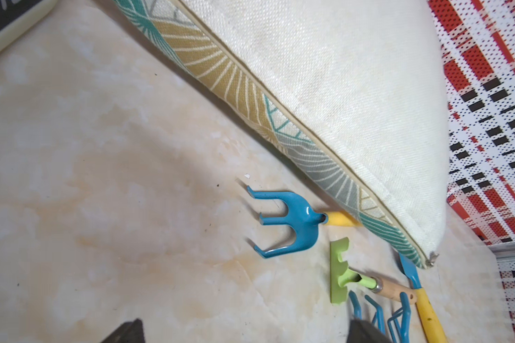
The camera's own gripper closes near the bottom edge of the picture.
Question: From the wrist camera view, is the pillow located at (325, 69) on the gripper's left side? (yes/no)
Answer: no

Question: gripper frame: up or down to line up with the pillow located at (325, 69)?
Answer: up

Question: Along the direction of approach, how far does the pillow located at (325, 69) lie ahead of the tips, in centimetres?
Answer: 13.5 centimetres

